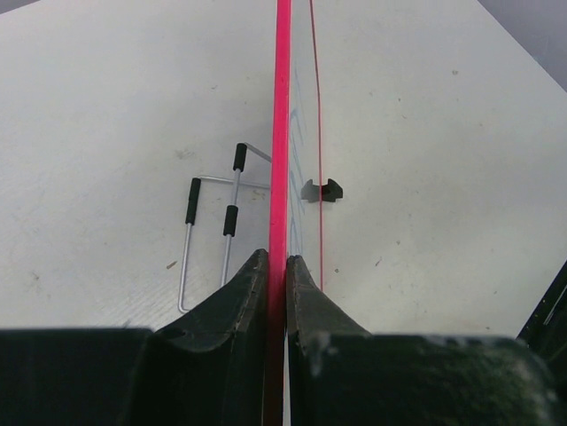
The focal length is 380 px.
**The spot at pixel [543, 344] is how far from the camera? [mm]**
485

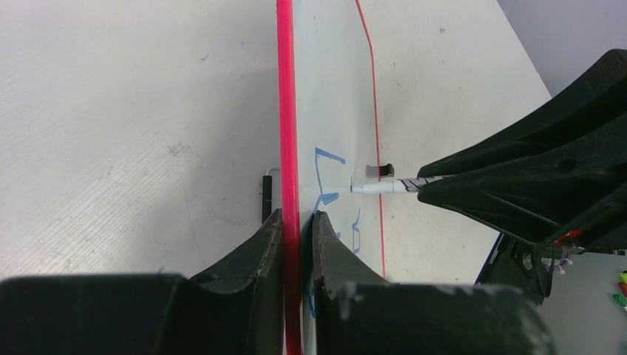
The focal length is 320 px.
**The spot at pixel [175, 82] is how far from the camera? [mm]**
322

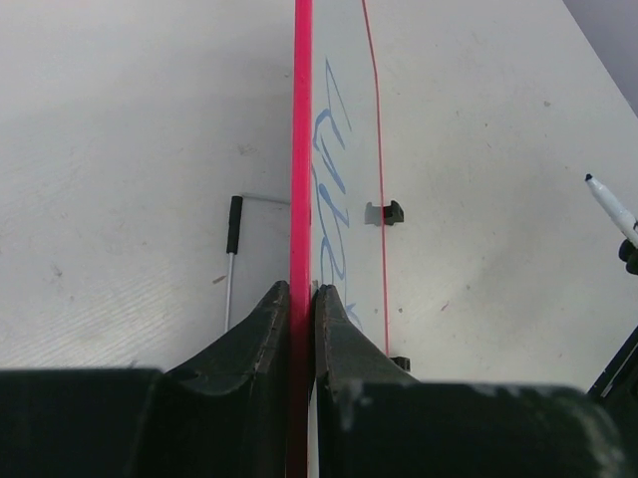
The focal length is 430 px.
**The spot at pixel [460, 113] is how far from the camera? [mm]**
543

